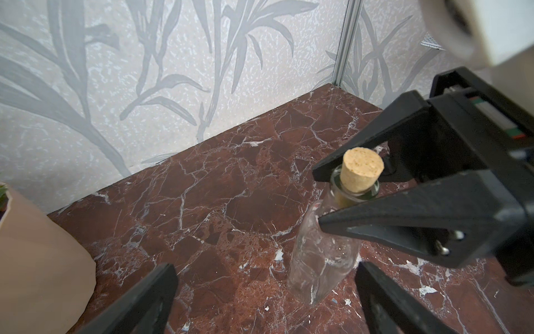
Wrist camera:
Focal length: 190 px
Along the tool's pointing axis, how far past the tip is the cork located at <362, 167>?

1.4 inches.

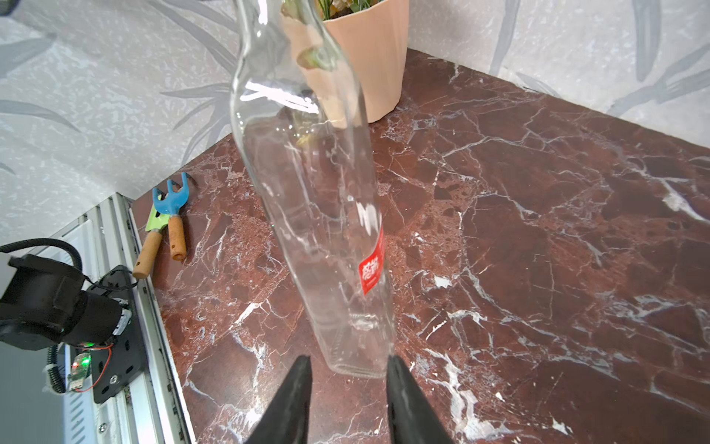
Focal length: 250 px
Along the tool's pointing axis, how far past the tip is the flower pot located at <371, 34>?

14.5 inches.

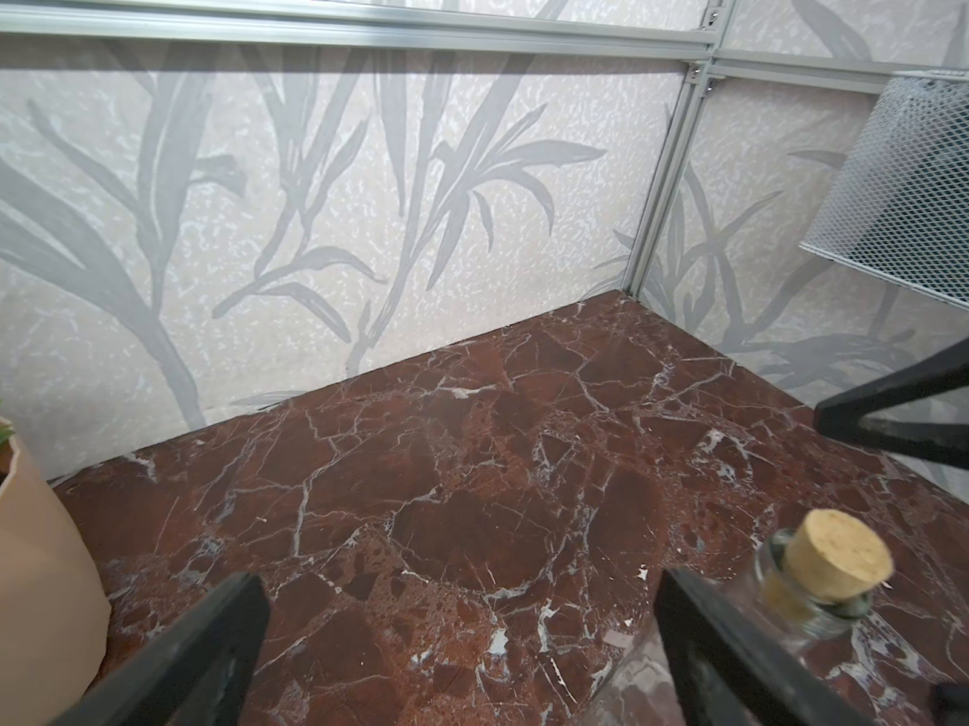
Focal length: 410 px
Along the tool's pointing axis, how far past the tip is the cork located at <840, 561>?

0.9 inches.

